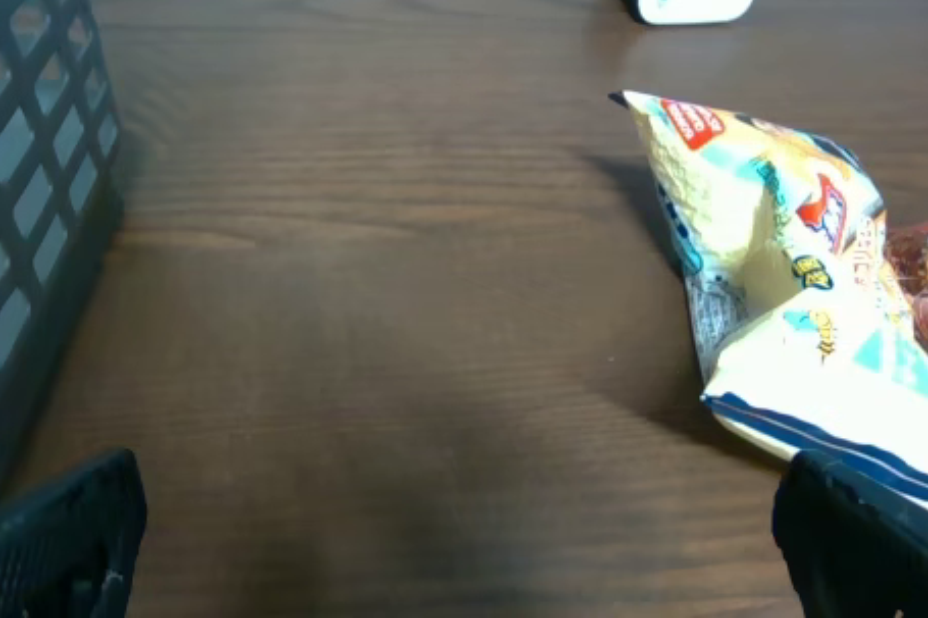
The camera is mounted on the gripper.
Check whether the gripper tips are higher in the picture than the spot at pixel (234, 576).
Yes.
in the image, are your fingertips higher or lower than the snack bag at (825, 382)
In the image, the fingertips appear lower than the snack bag at (825, 382).
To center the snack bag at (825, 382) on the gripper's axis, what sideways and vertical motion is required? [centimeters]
Move the gripper 10.3 centimeters right and 4.0 centimeters down.
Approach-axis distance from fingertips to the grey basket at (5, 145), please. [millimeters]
134 millimeters or so.
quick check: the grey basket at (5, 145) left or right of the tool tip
Left for the grey basket at (5, 145).
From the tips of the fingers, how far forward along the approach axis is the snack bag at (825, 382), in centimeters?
Approx. 7.7 centimeters.
